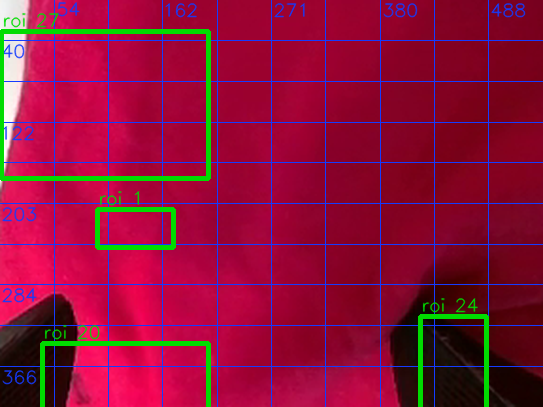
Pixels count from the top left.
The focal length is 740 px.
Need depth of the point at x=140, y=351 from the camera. 6.6 inches
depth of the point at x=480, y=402 3.7 inches
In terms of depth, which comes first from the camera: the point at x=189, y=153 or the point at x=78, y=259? the point at x=189, y=153
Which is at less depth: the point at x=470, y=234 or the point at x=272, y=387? the point at x=470, y=234
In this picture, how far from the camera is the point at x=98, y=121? 5.5 inches
